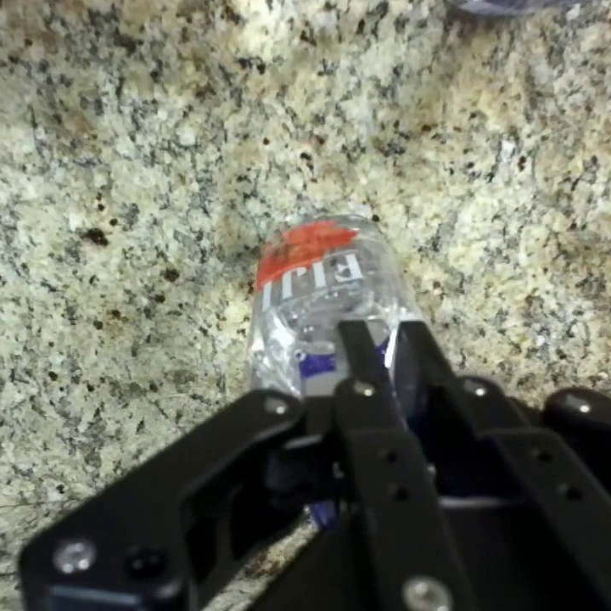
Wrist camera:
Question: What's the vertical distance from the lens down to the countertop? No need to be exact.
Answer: 12 inches

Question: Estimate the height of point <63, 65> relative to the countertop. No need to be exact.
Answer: 0 inches

